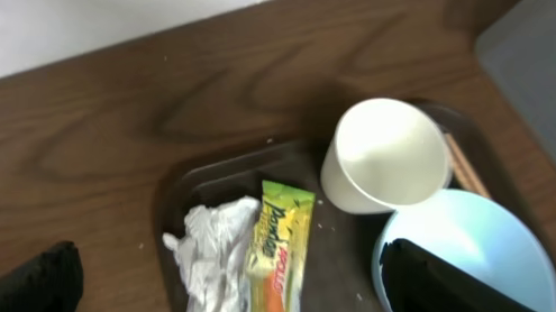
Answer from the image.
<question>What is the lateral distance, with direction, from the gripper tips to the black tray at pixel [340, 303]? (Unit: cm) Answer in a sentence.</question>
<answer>Measured sideways from the fingers, the position of the black tray at pixel [340, 303] is 8.8 centimeters to the right.</answer>
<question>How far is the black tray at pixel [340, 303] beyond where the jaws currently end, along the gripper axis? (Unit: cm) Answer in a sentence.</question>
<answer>Only counting the approach direction, the black tray at pixel [340, 303] is forward of the fingertip plane by 12.5 centimeters.</answer>
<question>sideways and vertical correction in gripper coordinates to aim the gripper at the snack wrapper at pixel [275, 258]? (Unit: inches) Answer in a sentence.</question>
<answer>To center the snack wrapper at pixel [275, 258] on the tool axis, the gripper moves 1.4 inches to the right and 5.4 inches down.</answer>
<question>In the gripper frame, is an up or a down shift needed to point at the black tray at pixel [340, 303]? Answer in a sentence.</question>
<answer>In the tool frame, pointing straight at the black tray at pixel [340, 303] requires the gripper to move down.</answer>
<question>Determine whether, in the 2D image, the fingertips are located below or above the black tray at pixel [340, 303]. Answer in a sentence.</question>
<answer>In the 2D image, the fingertips are above the black tray at pixel [340, 303].</answer>
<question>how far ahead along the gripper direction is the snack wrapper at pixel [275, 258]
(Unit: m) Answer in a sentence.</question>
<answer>Depth-wise, along the approach, the snack wrapper at pixel [275, 258] lies in front of the fingers by 0.135 meters.</answer>
